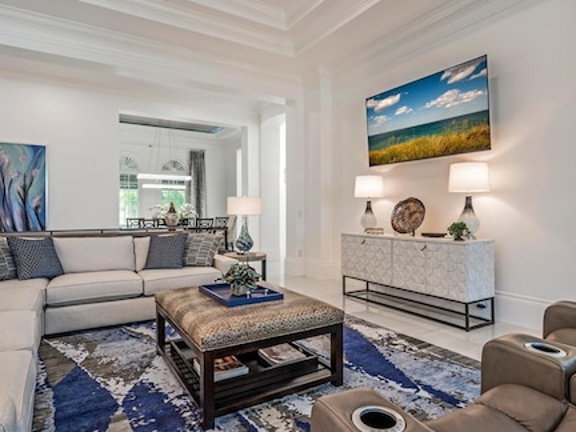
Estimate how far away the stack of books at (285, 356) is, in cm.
245.5
